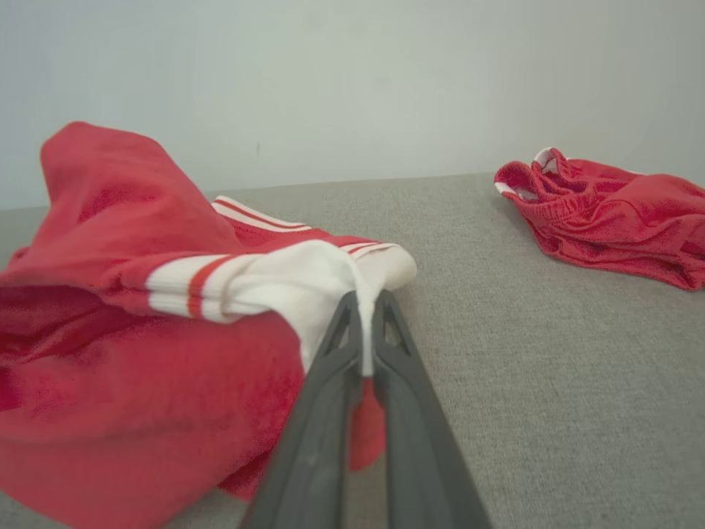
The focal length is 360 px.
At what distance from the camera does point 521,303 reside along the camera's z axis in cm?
22.9

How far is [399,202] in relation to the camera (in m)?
0.36

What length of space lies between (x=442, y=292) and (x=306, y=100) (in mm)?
404

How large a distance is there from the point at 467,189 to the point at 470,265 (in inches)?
5.72

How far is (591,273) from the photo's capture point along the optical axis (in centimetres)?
24.7

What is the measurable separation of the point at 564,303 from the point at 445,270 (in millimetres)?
83

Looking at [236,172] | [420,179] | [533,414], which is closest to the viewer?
[533,414]

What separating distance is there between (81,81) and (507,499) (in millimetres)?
694

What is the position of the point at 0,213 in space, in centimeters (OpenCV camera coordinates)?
(-41.4, -6.0, 44.2)

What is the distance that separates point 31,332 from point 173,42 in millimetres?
489

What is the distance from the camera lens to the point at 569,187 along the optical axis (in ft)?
0.94

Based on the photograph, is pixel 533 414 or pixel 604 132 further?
pixel 604 132

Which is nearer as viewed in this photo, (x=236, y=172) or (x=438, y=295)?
(x=438, y=295)

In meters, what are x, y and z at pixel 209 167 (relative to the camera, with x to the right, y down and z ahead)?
(-0.223, -0.152, 0.592)

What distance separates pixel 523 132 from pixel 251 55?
40.1 centimetres

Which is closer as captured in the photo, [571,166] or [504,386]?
[504,386]

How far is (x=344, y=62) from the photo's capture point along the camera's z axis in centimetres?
50.6

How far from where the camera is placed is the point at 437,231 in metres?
0.31

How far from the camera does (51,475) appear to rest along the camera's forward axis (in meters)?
0.14

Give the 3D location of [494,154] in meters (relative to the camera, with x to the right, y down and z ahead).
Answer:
(0.222, -0.172, 0.555)

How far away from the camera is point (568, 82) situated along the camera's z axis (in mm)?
496

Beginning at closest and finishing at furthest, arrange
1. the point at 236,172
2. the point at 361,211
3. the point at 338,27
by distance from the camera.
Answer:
the point at 361,211
the point at 338,27
the point at 236,172

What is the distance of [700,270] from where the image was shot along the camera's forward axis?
0.23 metres
